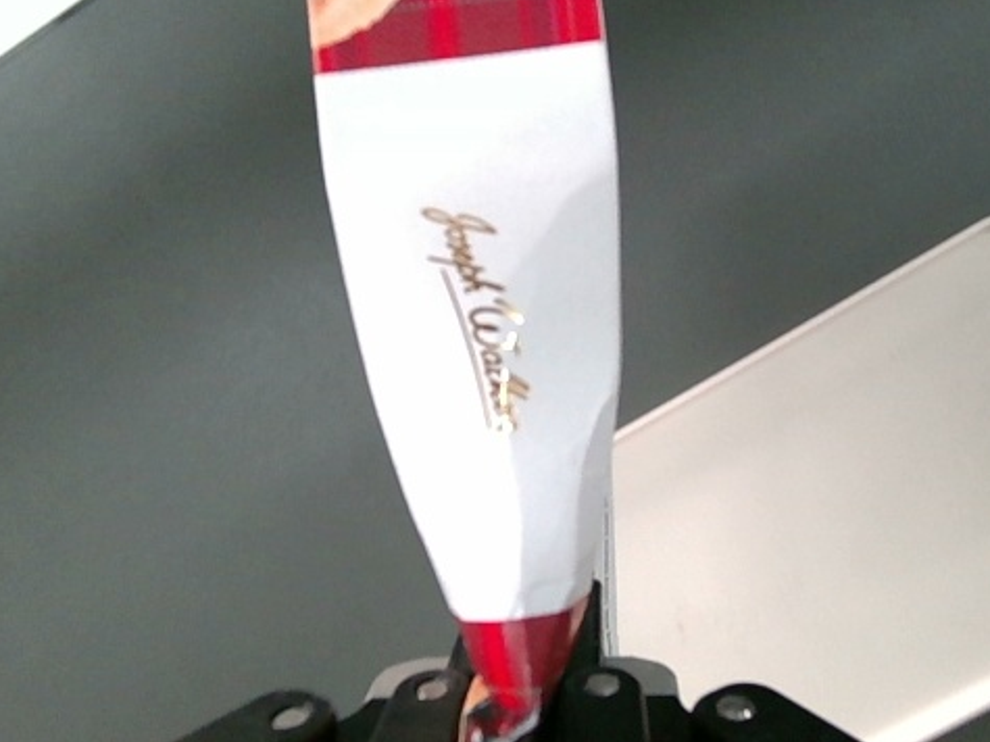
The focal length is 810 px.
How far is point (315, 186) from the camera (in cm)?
46.6
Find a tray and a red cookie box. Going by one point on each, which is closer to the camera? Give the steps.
Tray: at (897, 509), depth ≈ 46.8 cm
Red cookie box: at (476, 342), depth ≈ 10.0 cm
Depths: 10.0 < 46.8
Closer: red cookie box
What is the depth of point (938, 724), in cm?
47.8
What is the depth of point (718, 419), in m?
0.467
